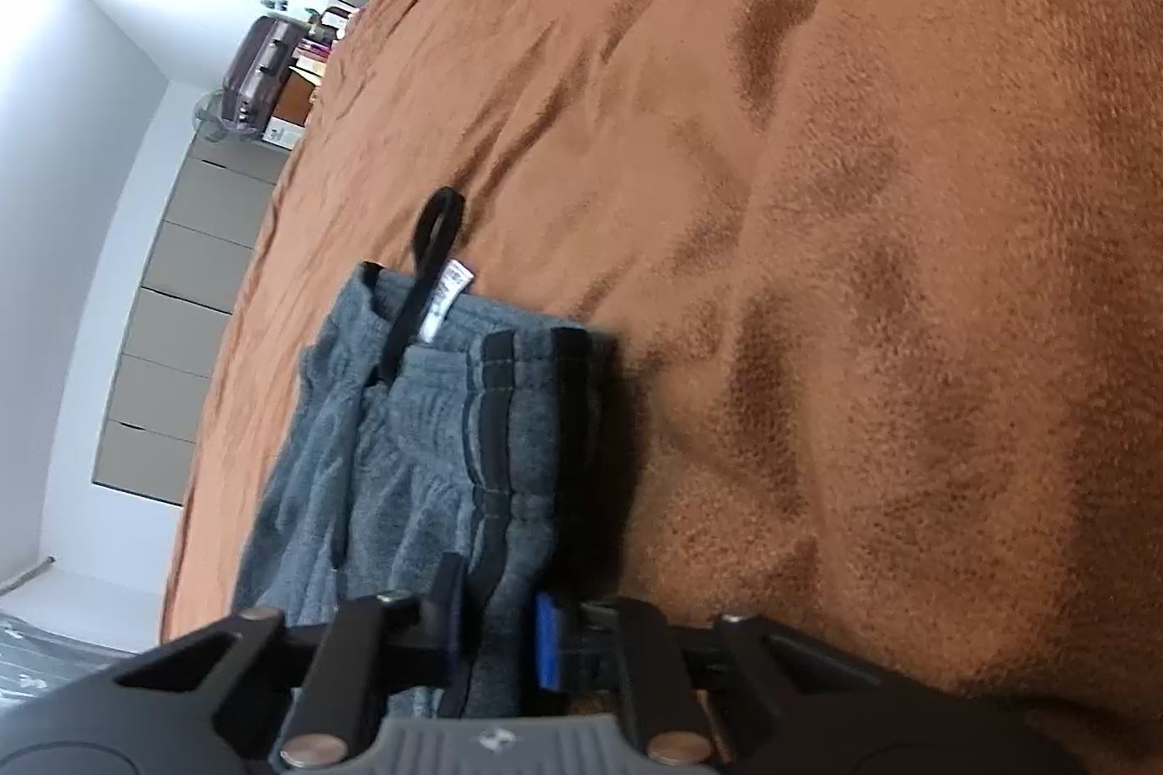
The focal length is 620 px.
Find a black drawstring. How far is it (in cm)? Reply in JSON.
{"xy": [440, 218], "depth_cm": 32.8}
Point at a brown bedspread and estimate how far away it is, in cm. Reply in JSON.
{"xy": [837, 136], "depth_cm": 9.9}
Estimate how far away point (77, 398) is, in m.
2.917
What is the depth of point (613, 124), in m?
0.198
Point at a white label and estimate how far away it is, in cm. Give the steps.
Pixel: (454, 278)
Edge pixels: (418, 334), (463, 265)
Span in the image = sqrt((463 - 418)^2 + (334 - 265)^2) = 82 px
Actual span: about 3.9 cm
Distance from the camera = focal length * actual span / span in the image = 620 * 3.9 / 82 = 29.5 cm
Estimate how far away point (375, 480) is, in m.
0.256
